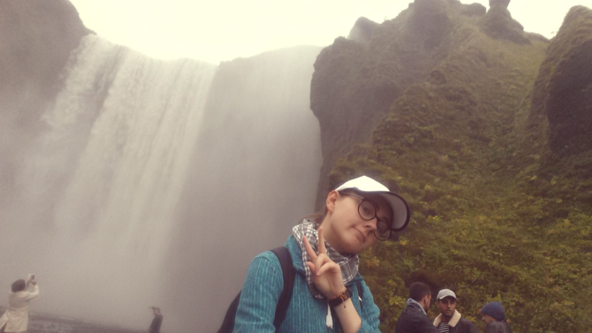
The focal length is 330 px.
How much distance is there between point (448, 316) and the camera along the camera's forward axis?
441 centimetres

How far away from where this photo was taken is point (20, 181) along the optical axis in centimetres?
3194

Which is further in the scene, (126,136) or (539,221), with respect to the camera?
(126,136)

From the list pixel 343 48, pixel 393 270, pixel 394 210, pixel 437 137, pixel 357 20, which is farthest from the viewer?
pixel 357 20

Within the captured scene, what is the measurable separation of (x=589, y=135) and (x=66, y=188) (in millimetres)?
40325

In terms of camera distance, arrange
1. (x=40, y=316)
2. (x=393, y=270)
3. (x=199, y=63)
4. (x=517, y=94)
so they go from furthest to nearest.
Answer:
(x=199, y=63) > (x=40, y=316) > (x=517, y=94) > (x=393, y=270)

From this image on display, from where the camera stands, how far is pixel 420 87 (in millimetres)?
14633

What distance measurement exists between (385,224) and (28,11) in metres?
41.7

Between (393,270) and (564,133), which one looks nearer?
(393,270)

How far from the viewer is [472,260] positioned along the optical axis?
757 cm

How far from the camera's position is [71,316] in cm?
2584

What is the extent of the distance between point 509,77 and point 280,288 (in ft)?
62.2

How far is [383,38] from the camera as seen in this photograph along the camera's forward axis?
2655cm

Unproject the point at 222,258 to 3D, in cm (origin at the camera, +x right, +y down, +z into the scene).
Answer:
(-772, 956, 3481)

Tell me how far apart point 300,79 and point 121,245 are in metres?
27.3

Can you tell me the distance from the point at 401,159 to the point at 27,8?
37767 mm

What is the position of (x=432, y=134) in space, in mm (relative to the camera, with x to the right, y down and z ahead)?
(5119, -1186, 12500)

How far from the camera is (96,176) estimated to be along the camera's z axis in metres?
34.9

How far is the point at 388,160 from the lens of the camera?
11.5 meters

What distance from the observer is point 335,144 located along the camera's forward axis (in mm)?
25688

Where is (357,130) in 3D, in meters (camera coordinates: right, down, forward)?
(4.28, -2.46, 23.03)

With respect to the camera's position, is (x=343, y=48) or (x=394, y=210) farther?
(x=343, y=48)

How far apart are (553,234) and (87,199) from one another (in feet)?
127
